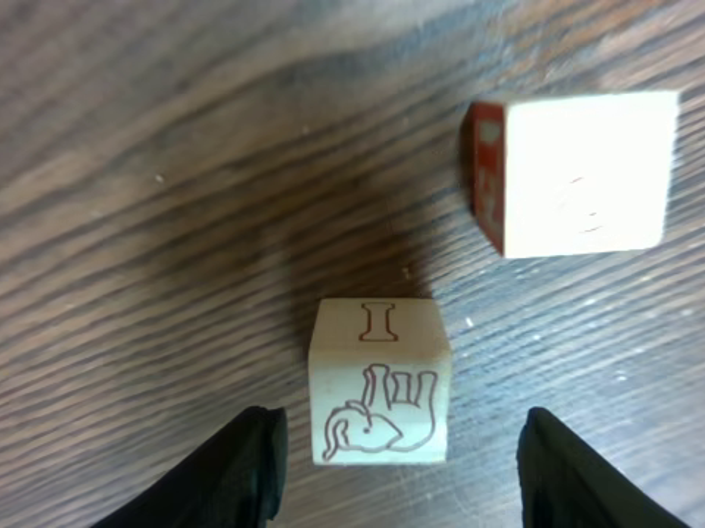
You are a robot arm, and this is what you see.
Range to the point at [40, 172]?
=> Approximately 4.7 inches.
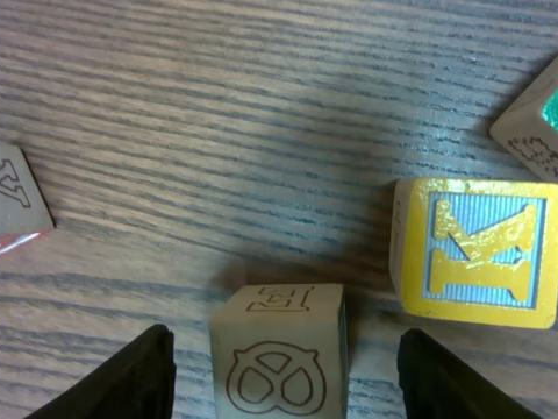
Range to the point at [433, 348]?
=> Approximately 3.1 inches.
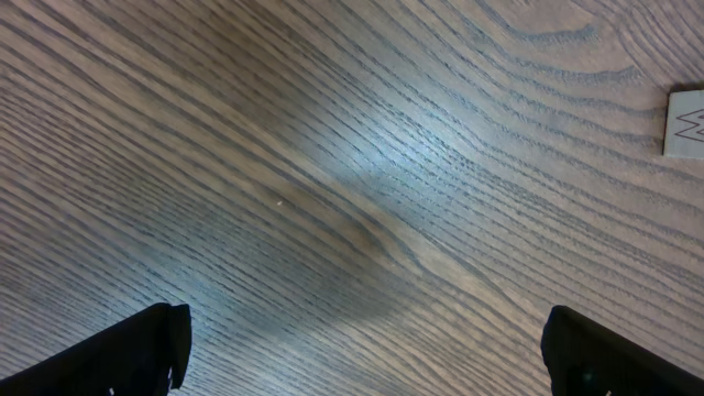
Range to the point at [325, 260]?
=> Approximately 6.4 inches.
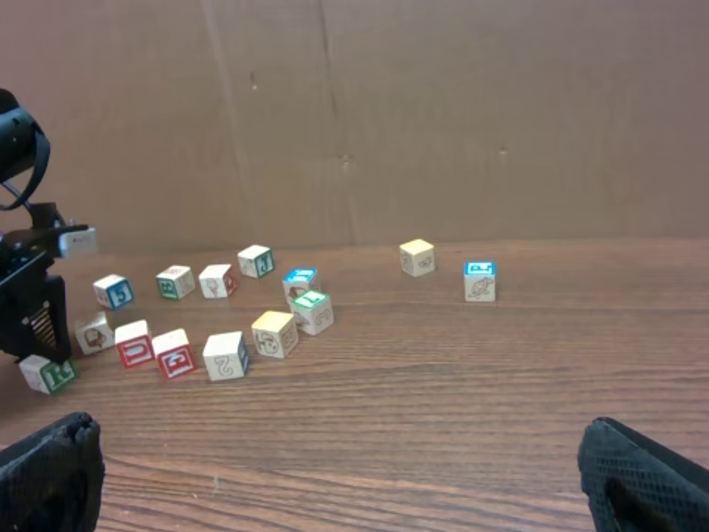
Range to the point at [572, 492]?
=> Approximately 11.1 inches.
